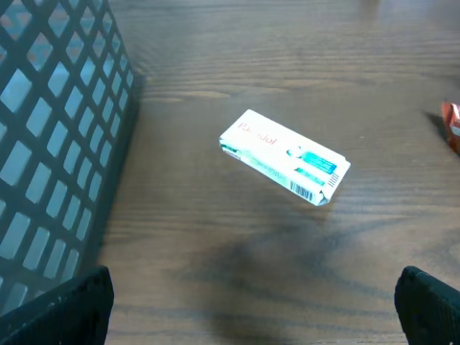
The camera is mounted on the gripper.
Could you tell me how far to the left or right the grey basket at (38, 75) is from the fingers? 14.0 cm to the left, approximately.
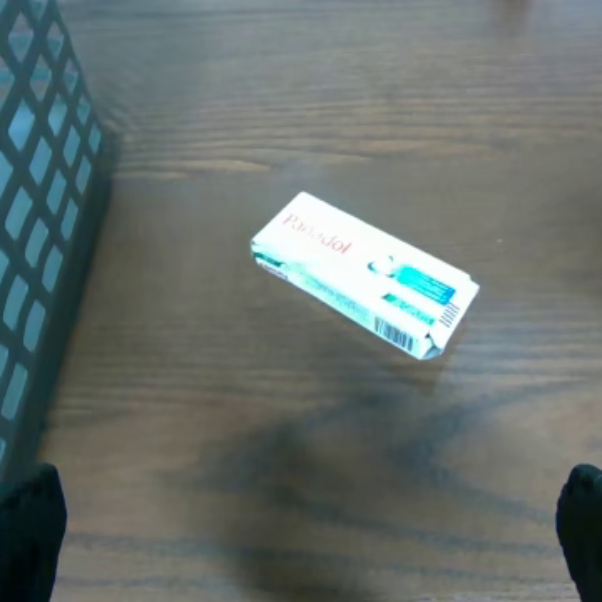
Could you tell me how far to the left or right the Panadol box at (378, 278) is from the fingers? 3.7 cm to the right, approximately.
